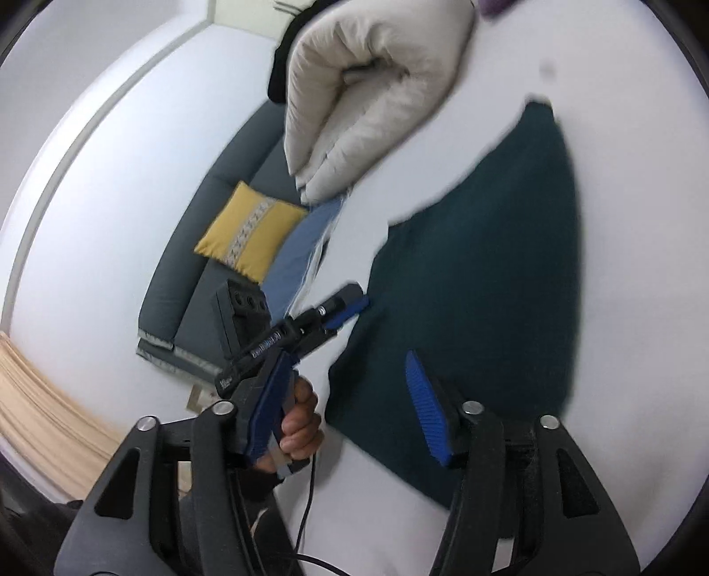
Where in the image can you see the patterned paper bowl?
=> no patterned paper bowl in view
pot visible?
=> nope
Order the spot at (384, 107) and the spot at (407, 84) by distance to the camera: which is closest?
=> the spot at (407, 84)
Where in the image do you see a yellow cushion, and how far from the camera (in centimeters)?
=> (250, 231), 117.7 centimeters
